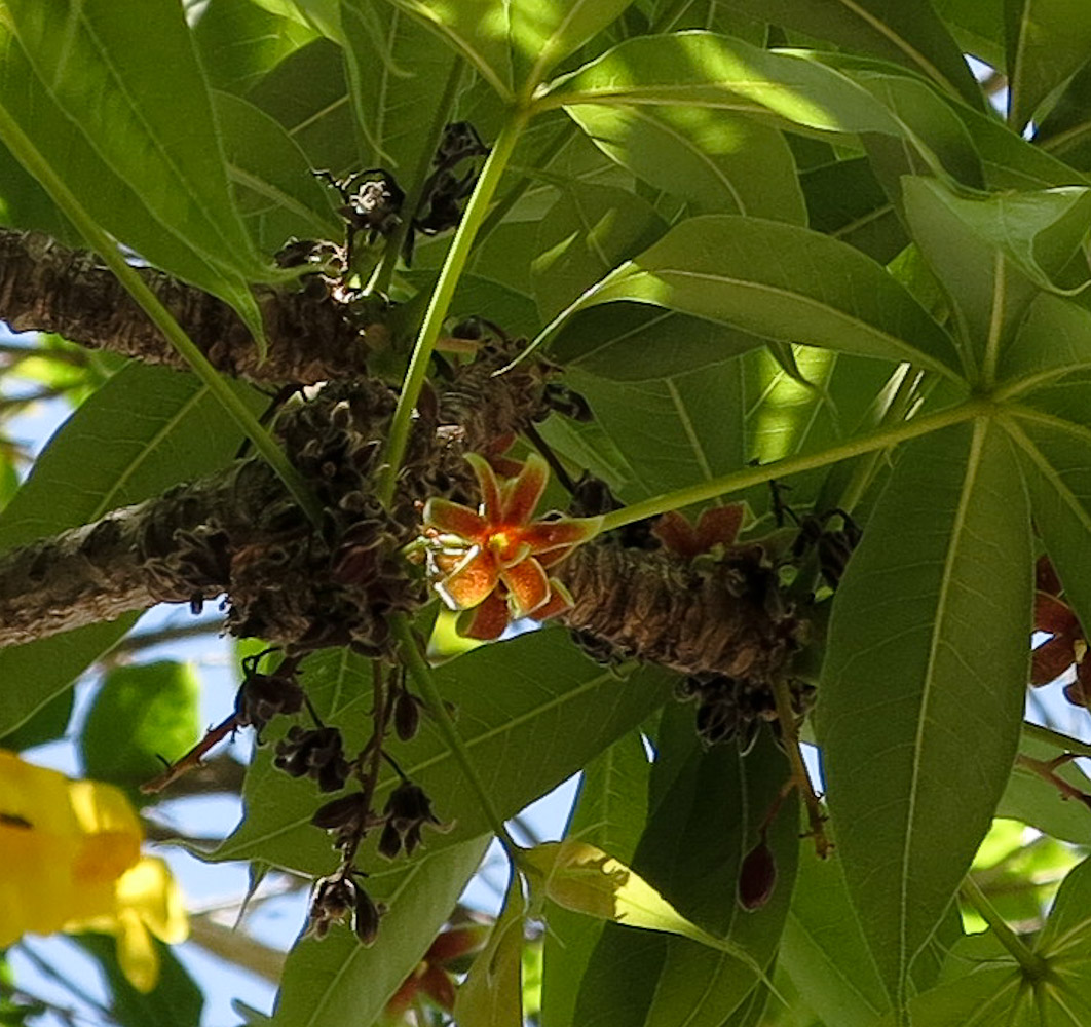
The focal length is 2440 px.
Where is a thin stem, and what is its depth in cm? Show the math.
Position in the image: (443, 299)
Opposite edges: (381, 498), (512, 112)
Span in the image = √((512 - 381)² + (498 - 112)²) = 408 px
Real span ≈ 6.0 cm
Depth = focal length · real span / span in the image = 2440 · 6.0 / 408 = 35.9 cm
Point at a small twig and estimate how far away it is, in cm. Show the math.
Position in the image: (801, 767)
Opposite edges: (777, 680), (825, 857)
Span in the image = √((825 - 777)² + (857 - 680)²) = 183 px
Real span ≈ 3.1 cm
Depth = focal length · real span / span in the image = 2440 · 3.1 / 183 = 41.3 cm
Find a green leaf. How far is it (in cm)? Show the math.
Position in the image: (926, 683)
Opposite edges: (895, 1001), (961, 429)
Span in the image = √((961 - 895)² + (1001 - 429)²) = 576 px
Real span ≈ 9.2 cm
Depth = focal length · real span / span in the image = 2440 · 9.2 / 576 = 39.0 cm
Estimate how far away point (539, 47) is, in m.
0.35
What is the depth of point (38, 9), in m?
0.32
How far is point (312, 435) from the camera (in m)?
0.36
